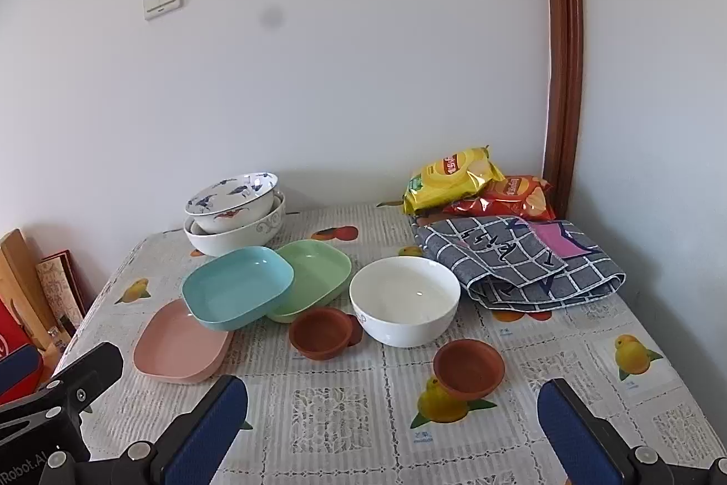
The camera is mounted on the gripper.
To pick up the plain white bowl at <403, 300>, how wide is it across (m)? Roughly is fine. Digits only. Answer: 0.12
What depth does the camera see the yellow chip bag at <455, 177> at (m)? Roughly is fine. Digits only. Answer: 0.57
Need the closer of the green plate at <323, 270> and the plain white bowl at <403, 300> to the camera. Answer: plain white bowl
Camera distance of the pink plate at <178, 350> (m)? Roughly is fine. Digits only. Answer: 0.37
